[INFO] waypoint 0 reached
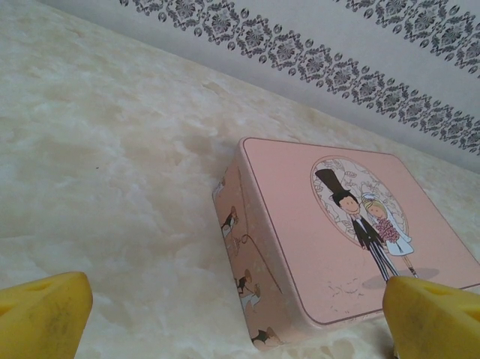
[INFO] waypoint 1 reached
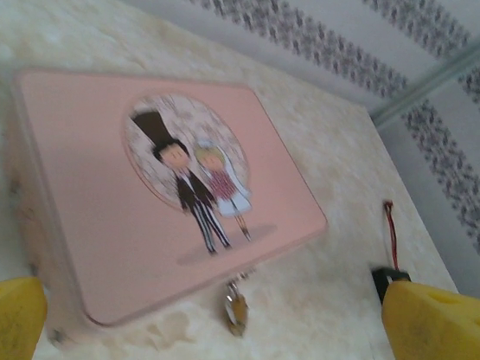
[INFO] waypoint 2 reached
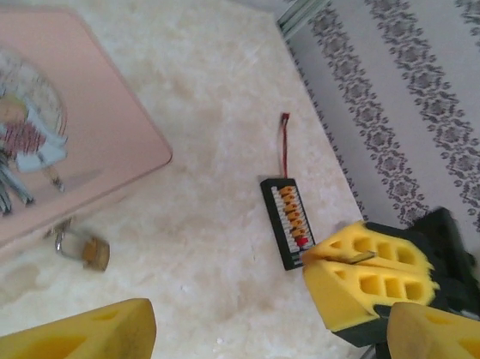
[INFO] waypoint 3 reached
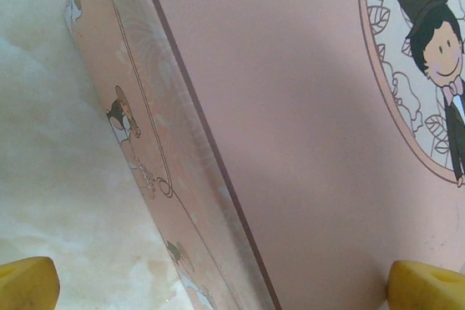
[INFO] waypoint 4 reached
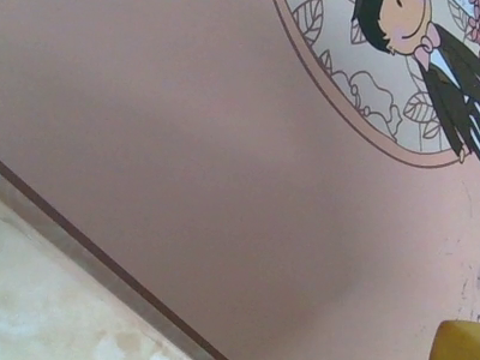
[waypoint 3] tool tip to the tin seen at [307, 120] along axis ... 0.8 centimetres
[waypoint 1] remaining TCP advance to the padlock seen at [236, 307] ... 14.9 centimetres
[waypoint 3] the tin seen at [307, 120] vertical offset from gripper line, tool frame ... 4.4 centimetres up
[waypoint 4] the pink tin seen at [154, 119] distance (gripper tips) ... 4.5 centimetres
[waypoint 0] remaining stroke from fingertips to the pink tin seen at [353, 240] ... 14.0 centimetres
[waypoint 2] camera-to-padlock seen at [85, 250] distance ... 31.1 centimetres
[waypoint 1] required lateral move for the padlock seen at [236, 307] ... Right
